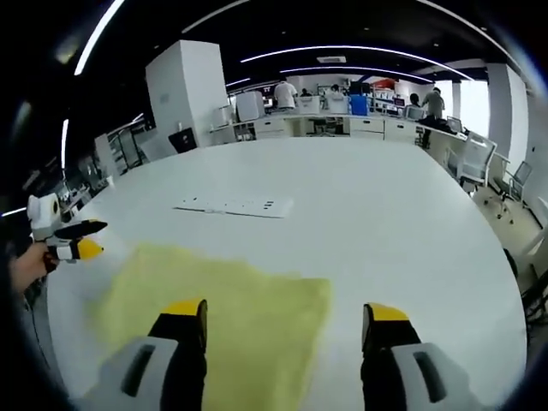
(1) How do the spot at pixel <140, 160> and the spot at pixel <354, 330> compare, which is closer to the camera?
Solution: the spot at pixel <354, 330>
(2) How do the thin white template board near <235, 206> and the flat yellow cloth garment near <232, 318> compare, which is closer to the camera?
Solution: the flat yellow cloth garment
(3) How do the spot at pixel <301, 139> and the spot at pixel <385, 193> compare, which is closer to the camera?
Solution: the spot at pixel <385, 193>
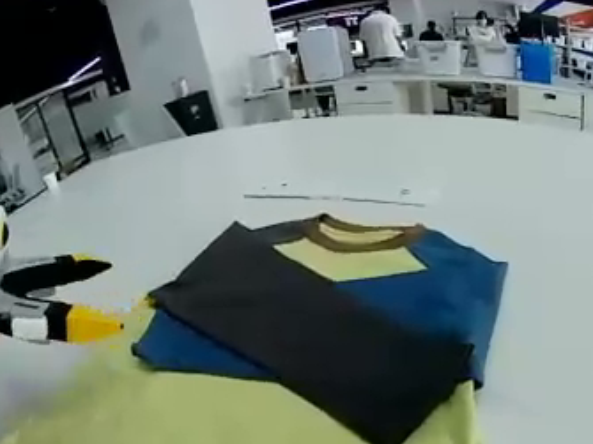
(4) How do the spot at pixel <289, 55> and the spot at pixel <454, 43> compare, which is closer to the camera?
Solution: the spot at pixel <454, 43>
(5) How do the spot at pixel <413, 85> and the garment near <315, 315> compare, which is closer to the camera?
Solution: the garment near <315, 315>
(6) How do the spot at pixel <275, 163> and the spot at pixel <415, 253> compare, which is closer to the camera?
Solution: the spot at pixel <415, 253>
